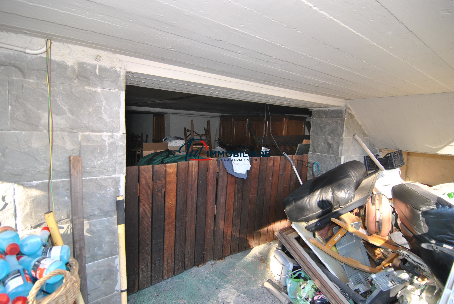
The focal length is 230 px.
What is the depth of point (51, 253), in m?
1.087
